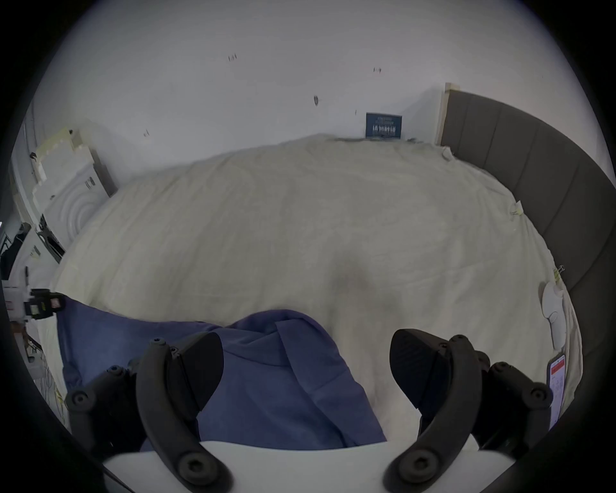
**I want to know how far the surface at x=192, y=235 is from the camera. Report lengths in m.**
0.32 m

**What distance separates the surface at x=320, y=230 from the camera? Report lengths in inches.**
11 in

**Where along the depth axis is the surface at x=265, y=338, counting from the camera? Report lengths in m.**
0.17 m

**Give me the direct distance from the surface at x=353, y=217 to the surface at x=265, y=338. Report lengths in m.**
0.23 m

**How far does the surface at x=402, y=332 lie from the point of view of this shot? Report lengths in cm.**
9 cm

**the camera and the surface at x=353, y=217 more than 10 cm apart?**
yes

